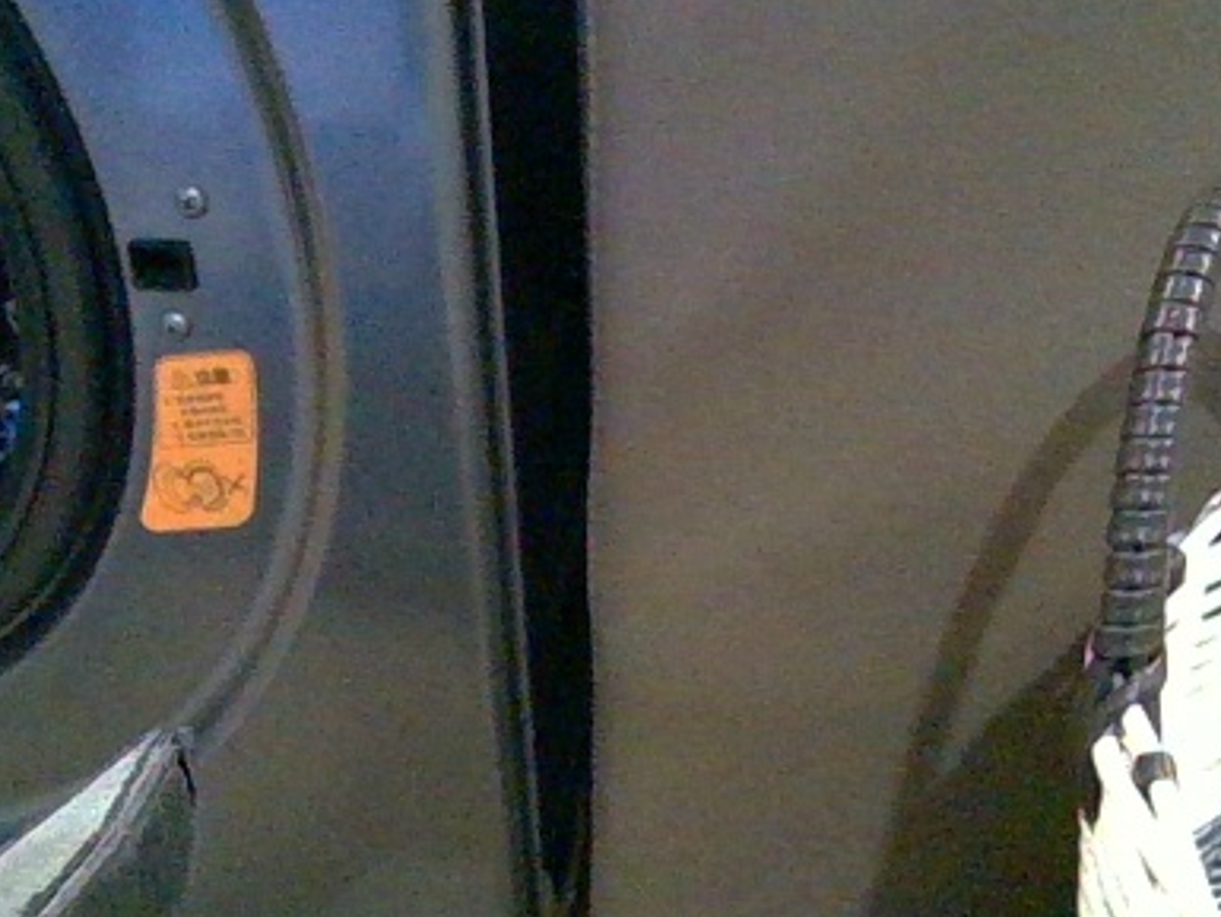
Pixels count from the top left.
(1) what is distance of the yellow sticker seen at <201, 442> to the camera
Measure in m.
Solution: Looks like 0.384 meters.
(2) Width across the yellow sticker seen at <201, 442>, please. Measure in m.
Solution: Close to 0.033 meters.
